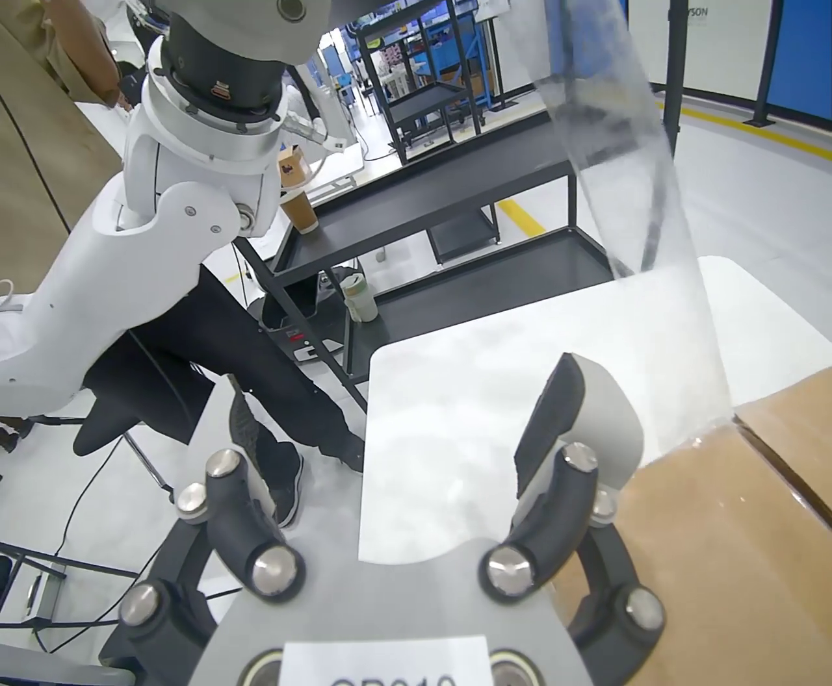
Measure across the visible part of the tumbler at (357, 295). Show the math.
True size ≈ 13.8 cm
Edges: (351, 274), (366, 322)
Apparent size = √((366 - 351)² + (322 - 274)²) = 50 px
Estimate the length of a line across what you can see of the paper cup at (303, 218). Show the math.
True size ≈ 7.7 cm
Edges: (292, 198), (310, 231)
Apparent size = √((310 - 292)² + (231 - 198)²) = 38 px
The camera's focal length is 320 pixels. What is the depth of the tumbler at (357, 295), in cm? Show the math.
Distance = focal length · true size / apparent size = 320 · 13.8 / 50 = 88.3 cm
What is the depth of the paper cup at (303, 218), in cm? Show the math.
Distance = focal length · true size / apparent size = 320 · 7.7 / 38 = 64.8 cm
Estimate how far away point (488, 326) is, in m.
0.514
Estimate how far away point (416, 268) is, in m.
1.585
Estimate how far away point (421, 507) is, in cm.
35.6
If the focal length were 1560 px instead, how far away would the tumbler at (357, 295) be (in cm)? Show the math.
Distance = focal length · true size / apparent size = 1560 · 13.8 / 50 = 430.6 cm
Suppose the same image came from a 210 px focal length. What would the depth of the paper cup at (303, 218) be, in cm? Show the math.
Distance = focal length · true size / apparent size = 210 · 7.7 / 38 = 42.6 cm
